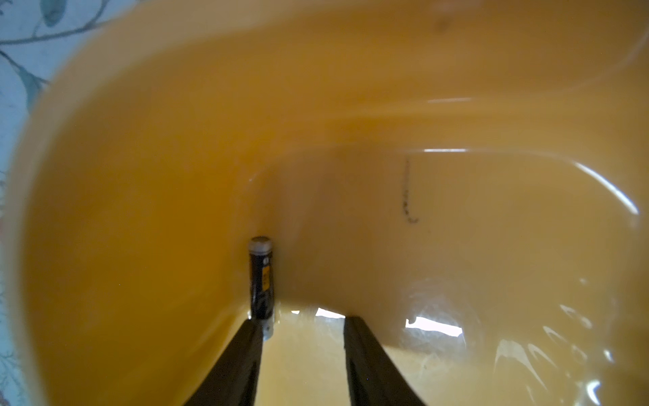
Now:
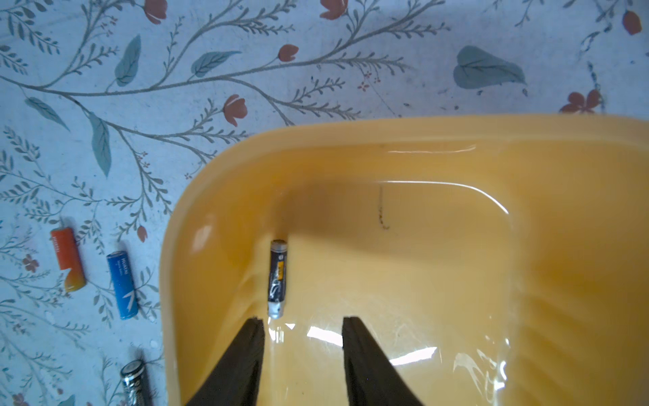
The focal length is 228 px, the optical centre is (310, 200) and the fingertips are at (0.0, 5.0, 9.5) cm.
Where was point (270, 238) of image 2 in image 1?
[248, 236]
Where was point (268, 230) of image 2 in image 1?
[244, 225]
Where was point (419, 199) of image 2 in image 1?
[471, 176]
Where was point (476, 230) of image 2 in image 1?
[566, 227]
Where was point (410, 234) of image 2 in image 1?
[451, 232]
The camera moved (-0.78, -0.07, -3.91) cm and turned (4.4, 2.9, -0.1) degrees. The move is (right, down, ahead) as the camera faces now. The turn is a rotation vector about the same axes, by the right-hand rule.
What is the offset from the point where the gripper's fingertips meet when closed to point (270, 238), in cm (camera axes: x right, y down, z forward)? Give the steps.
In image 1: (248, 236)
Lens distortion: small
Without the rotation = (248, 236) rotated by (-4.4, -2.9, 0.1) degrees = (234, 255)
Shift in x = 234 − 270 = -36 px
Pixels from centre = 234 − 310 = -76 px
Depth = (focal length × move right − pixels from centre × move ahead) / shift = (228 × (-0.78) − (-76) × (-3.91)) / (-36) = (-177.84 − 297.16) / (-36) = -475 / (-36) = 13.2 cm
Right of the camera ≈ -2.3 cm
Down from the camera ≈ 2.0 cm
Offset = (right, down, depth) − fingertips = (-2.3, 2.0, 13.2) − (0.0, 5.0, 9.5) = (-2.3, -3.0, 3.7) cm
Between the fingers? no
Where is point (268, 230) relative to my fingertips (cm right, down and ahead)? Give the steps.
In image 1: (244, 225)
Lens distortion: small
Without the rotation = (244, 225) rotated by (-4.4, -2.9, 0.1) degrees = (230, 243)
Shift in x = 230 − 268 = -38 px
Pixels from centre = 230 − 310 = -80 px
Depth = (focal length × move right − pixels from centre × move ahead) / shift = (228 × (-0.78) − (-80) × (-3.91)) / (-38) = (-177.84 − 312.8) / (-38) = -490.64 / (-38) = 12.9 cm
Right of the camera = (x − centre x) × depth / focal length = (268 − 310) × 12.9 / 228 = -2.4 cm
Down from the camera = (y − centre y) × depth / focal length = (230 − 200) × 12.9 / 228 = 1.7 cm
Offset = (right, down, depth) − fingertips = (-2.4, 1.7, 12.9) − (0.0, 5.0, 9.5) = (-2.4, -3.3, 3.4) cm
Between the fingers? no
